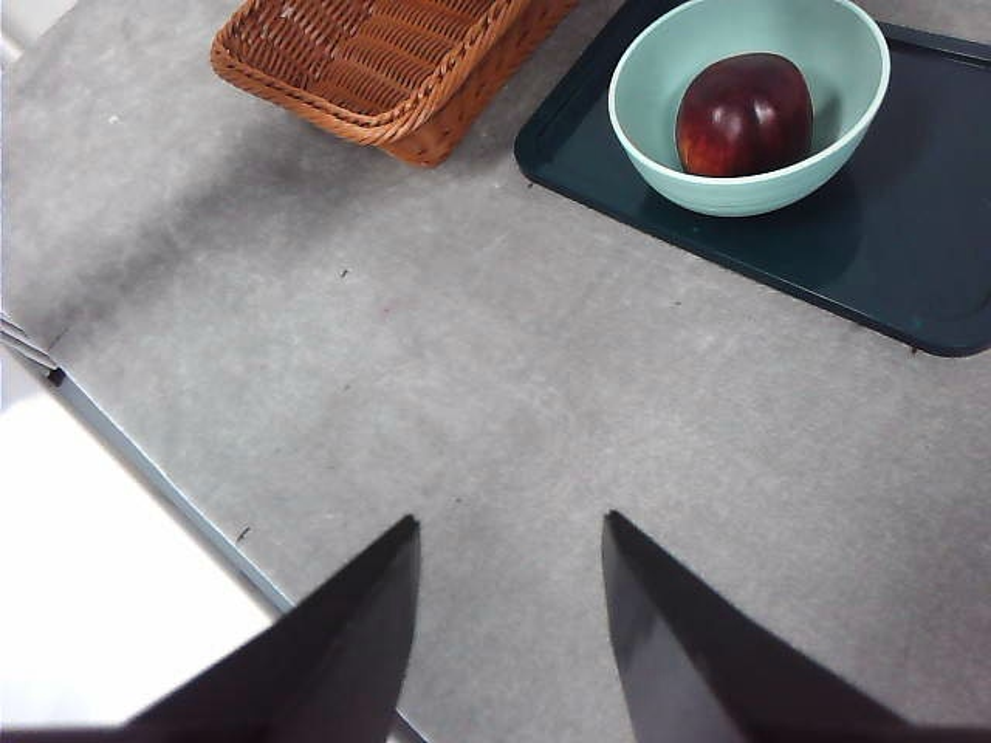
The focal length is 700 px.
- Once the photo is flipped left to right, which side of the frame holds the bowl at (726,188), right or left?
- Left
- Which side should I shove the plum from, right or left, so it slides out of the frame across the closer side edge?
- Left
